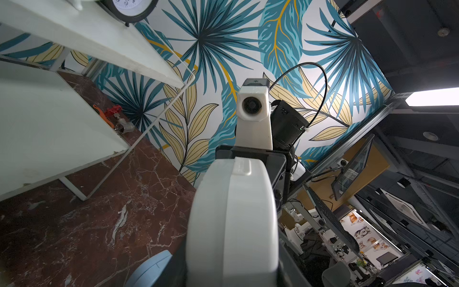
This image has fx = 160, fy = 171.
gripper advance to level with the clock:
21.8 cm.
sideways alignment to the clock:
Left by 13.7 cm.
